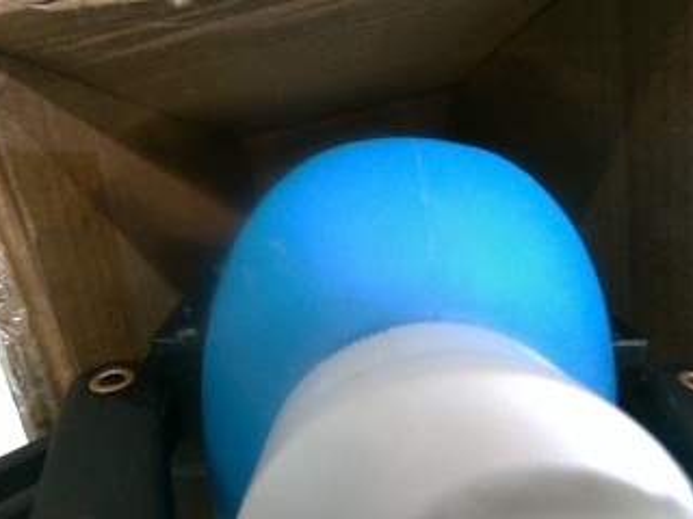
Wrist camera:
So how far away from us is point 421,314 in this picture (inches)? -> 3.0 inches, roughly.
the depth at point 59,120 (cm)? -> About 10.5 centimeters from the camera.
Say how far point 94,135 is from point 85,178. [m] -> It comes to 0.012 meters.
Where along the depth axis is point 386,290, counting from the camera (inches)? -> Close to 3.0 inches.
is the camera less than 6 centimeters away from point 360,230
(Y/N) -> N.
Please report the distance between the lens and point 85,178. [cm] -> Approximately 11.3 centimeters.
